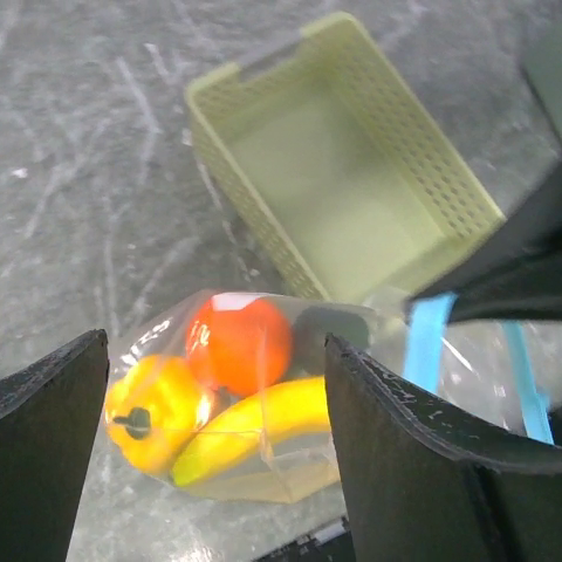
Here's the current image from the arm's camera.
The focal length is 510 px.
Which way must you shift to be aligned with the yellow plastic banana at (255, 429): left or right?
Right
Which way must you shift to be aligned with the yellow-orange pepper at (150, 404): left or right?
Left
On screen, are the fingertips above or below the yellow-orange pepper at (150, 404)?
Above
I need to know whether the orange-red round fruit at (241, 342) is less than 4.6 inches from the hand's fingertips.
No
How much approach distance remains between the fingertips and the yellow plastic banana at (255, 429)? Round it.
0.05 meters
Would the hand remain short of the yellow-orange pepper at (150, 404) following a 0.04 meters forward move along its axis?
Yes
